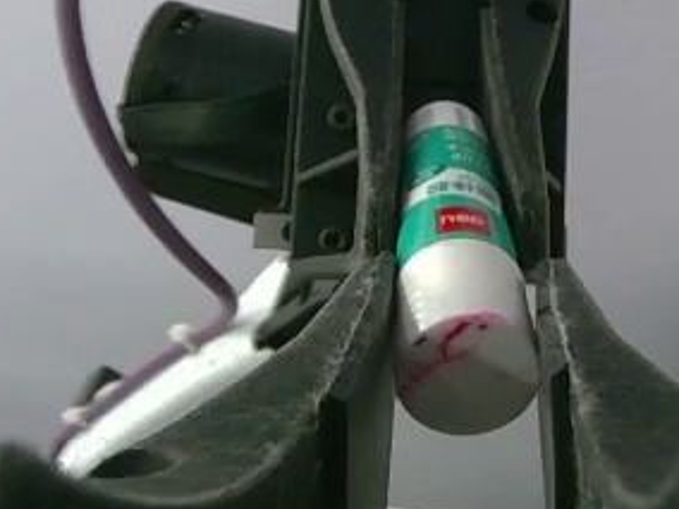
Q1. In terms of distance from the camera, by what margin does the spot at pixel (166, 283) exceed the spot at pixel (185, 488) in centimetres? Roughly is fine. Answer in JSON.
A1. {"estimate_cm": 73}

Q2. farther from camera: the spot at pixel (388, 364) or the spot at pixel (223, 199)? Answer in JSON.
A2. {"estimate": "spot at pixel (223, 199)"}

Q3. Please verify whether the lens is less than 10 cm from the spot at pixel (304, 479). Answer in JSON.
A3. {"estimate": true}

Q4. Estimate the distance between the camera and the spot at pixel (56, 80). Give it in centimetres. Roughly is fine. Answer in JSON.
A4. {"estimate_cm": 75}

